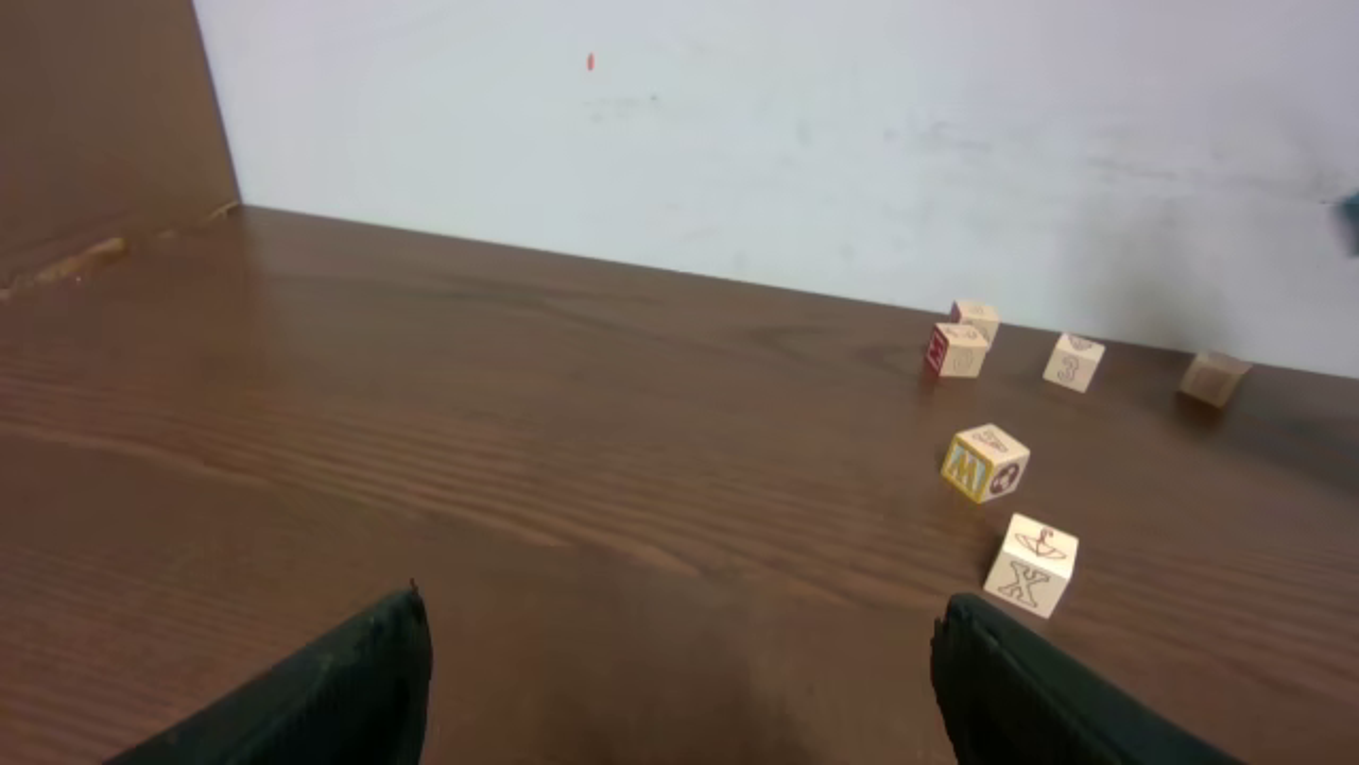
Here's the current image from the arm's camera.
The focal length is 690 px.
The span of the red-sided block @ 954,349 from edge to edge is 1.6 inches.
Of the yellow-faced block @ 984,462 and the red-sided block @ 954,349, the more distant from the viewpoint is the red-sided block.
